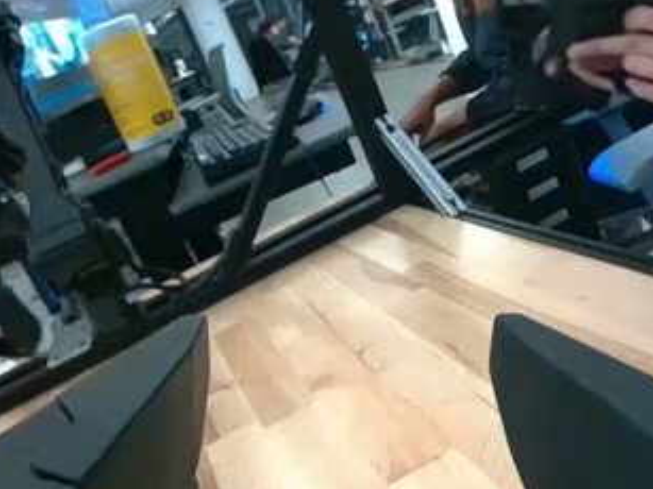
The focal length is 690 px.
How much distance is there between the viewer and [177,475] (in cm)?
8.7

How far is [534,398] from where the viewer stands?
0.092 m

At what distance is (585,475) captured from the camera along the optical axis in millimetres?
81

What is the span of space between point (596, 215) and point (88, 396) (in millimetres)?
912

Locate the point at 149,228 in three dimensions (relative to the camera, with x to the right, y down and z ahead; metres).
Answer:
(-0.286, -0.026, 1.100)

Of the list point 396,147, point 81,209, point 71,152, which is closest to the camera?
point 81,209

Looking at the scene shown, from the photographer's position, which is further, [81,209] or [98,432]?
[81,209]

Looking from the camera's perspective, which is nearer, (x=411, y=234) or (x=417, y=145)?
(x=411, y=234)

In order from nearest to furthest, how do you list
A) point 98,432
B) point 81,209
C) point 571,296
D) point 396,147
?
point 98,432, point 571,296, point 81,209, point 396,147

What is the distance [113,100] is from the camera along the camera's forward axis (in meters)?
1.133

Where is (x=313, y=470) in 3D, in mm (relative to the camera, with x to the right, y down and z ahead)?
(-8, 138, 425)

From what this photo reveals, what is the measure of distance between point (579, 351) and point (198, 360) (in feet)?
0.164

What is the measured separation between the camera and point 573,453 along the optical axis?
0.275ft

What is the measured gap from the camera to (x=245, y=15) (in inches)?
160.16

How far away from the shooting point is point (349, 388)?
19.67 inches

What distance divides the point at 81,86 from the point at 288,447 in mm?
893

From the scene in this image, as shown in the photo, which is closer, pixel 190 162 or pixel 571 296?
pixel 571 296

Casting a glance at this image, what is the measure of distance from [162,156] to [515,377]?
3.462 ft

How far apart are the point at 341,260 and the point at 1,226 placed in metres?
0.356

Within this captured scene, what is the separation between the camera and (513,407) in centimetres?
9.9

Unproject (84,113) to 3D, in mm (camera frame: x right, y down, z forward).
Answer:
(-412, -222, 1141)

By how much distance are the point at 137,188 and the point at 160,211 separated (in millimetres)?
53

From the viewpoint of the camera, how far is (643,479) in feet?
0.232
